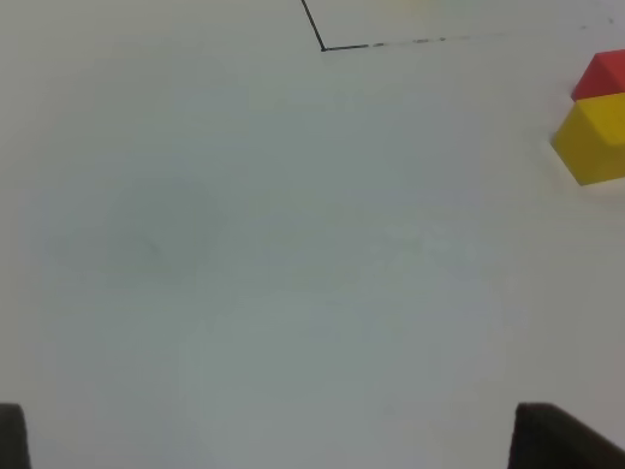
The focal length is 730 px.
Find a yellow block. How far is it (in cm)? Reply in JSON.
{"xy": [594, 138], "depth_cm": 43.9}
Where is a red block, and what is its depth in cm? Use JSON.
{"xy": [607, 75], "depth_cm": 46.6}
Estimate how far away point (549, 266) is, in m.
0.422
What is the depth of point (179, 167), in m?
0.439
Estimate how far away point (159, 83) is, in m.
0.477
